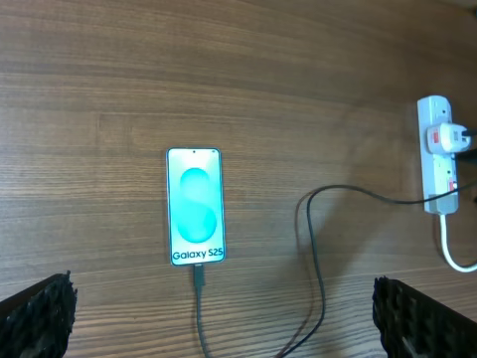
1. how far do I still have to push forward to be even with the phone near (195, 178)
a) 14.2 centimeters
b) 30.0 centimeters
b) 30.0 centimeters
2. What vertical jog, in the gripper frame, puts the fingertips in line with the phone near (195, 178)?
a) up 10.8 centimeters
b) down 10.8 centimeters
b) down 10.8 centimeters
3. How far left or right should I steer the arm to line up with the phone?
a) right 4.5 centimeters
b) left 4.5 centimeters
b) left 4.5 centimeters
